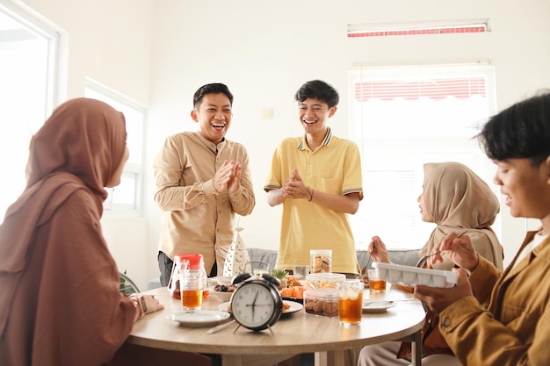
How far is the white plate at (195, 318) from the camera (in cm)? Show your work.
Endpoints: (167, 317), (230, 317)
Physical size ≈ 17.9 cm
Size in pixels = 230 − 167 = 63 px
Focal length ≈ 470 px
Distance = focal length × physical size ÷ size in pixels = 470 × 17.9 ÷ 63 = 133.5 cm
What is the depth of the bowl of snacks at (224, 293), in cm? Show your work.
Endpoints: (211, 290), (234, 290)
Physical size ≈ 8.3 cm
Size in pixels = 234 − 211 = 23 px
Distance = focal length × physical size ÷ size in pixels = 470 × 8.3 ÷ 23 = 169.6 cm
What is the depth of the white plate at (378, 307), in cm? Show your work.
Endpoints: (362, 307), (394, 305)
Physical size ≈ 10.5 cm
Size in pixels = √((394 − 362)² + (307 − 305)²) = 32 px
Distance = focal length × physical size ÷ size in pixels = 470 × 10.5 ÷ 32 = 154.2 cm
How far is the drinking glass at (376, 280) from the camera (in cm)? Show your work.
Endpoints: (374, 268), (374, 291)
Physical size ≈ 9.7 cm
Size in pixels = 291 − 268 = 23 px
Distance = focal length × physical size ÷ size in pixels = 470 × 9.7 ÷ 23 = 198.2 cm
